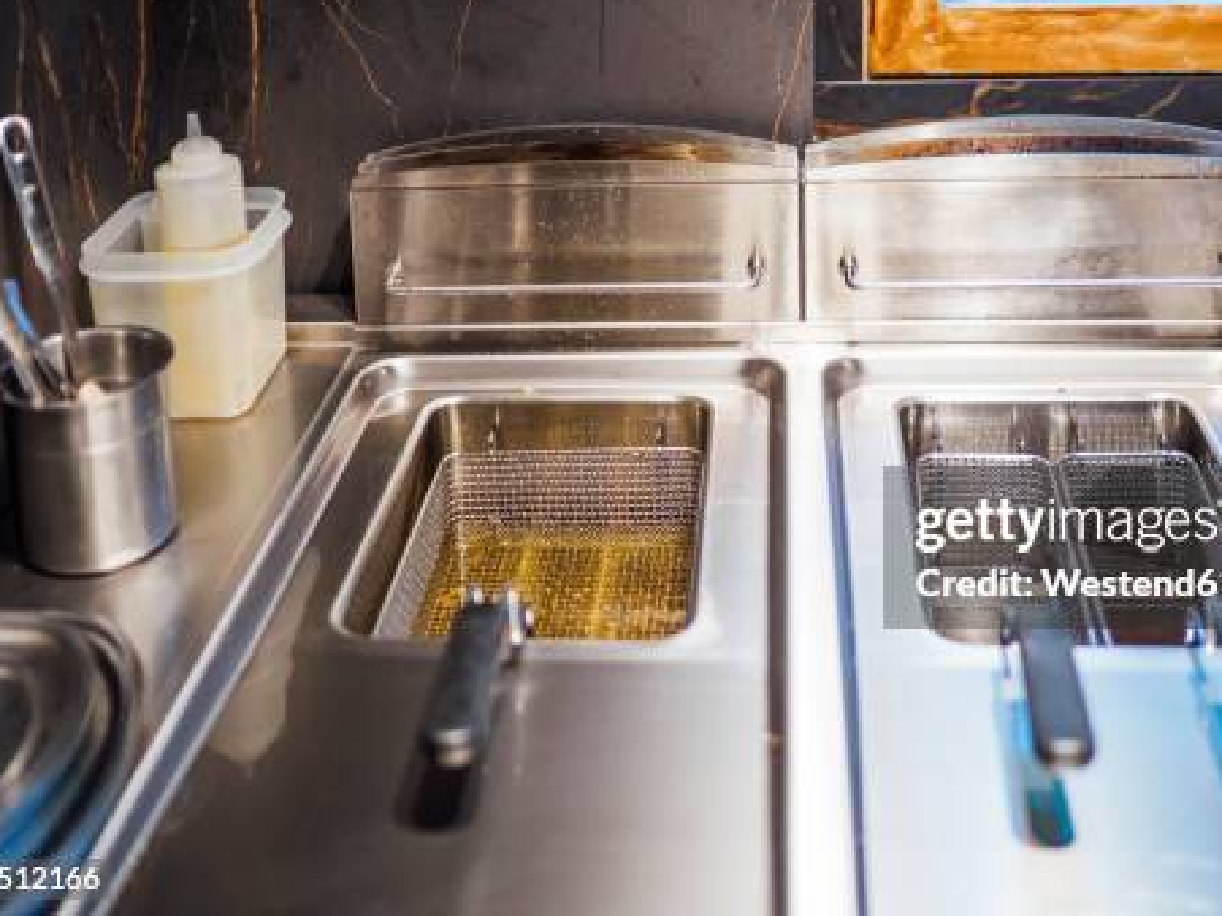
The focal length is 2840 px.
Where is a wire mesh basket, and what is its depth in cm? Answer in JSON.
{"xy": [556, 540], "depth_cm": 226.5}
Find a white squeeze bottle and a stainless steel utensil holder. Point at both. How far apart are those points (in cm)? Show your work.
White squeeze bottle: at (212, 302), depth ≈ 218.0 cm
Stainless steel utensil holder: at (96, 459), depth ≈ 196.3 cm
Offset in the image plane ≈ 12.0 cm
Depth offset = 218.0 - 196.3 = 21.7 cm
Straight-line distance = √(offset in the image plane² + depth offset²) = √(12.0² + 21.7²) = 24.8 cm
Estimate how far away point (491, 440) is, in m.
2.29
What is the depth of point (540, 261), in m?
2.35
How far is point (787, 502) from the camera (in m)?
2.09
